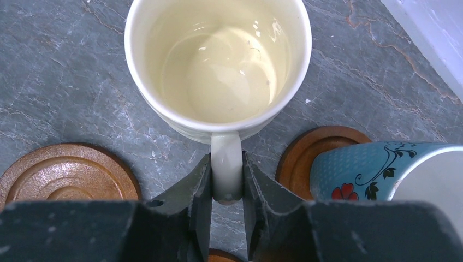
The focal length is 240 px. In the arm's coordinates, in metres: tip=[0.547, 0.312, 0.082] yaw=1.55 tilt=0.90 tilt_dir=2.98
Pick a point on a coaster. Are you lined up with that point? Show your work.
Coaster: at (325, 138)
Where the gripper would land, going straight down: (227, 158)
Error right in the picture ≈ 0.101 m
Error up in the picture ≈ 0.010 m
Picture right, in the arm's axes = (cos(yaw), sin(yaw)) = (cos(1.55), sin(1.55)) = (0.021, 1.000)
Picture up, in the arm's axes = (-sin(yaw), cos(yaw)) = (-1.000, 0.021)
Move = error right × picture right + error up × picture up = 0.101 × (0.021, 1.000) + 0.010 × (-1.000, 0.021) = (-0.008, 0.101) m
Goal = tip + move = (0.547, 0.312) + (-0.008, 0.101) = (0.539, 0.413) m
Length of the move = √((-0.008)² + 0.101²) = 0.101 m
Lined up (within 0.02 m)? 0.101 ≥ 0.02, so no
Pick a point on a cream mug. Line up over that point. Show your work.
Cream mug: at (217, 52)
Where the gripper would land, going straight down: (227, 158)
Error right in the picture ≈ -0.006 m
Error up in the picture ≈ 0.067 m
Picture right, in the arm's axes = (cos(yaw), sin(yaw)) = (cos(1.55), sin(1.55)) = (0.021, 1.000)
Picture up, in the arm's axes = (-sin(yaw), cos(yaw)) = (-1.000, 0.021)
Move = error right × picture right + error up × picture up = -0.006 × (0.021, 1.000) + 0.067 × (-1.000, 0.021) = (-0.067, -0.005) m
Goal = tip + move = (0.547, 0.312) + (-0.067, -0.005) = (0.480, 0.307) m
Length of the move = √((-0.067)² + (-0.005)²) = 0.067 m
Lined up already (within 0.02 m)? 0.067 ≥ 0.02, so no
